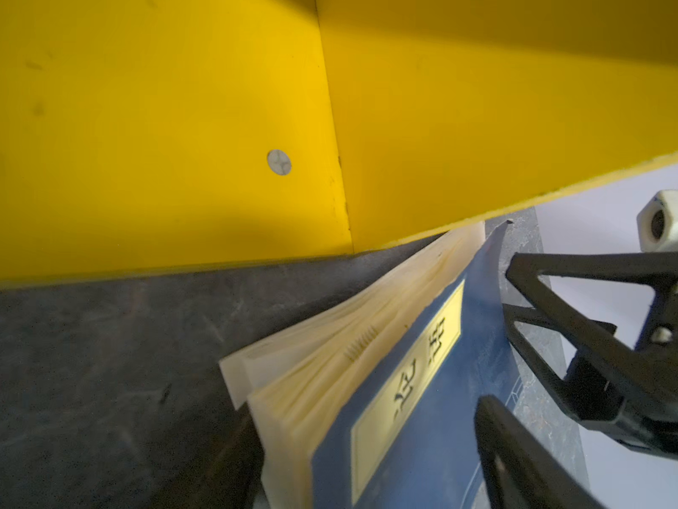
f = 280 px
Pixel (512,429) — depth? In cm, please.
7.2 centimeters from the camera.
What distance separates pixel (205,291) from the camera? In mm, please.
Roughly 104 millimeters.
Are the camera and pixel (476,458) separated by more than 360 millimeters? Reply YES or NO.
NO.
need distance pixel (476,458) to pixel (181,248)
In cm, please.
Roughly 17.9 centimeters.
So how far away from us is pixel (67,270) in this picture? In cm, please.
I'd say 7.8 centimeters.
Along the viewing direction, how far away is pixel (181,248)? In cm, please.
Depth: 9.2 centimeters.
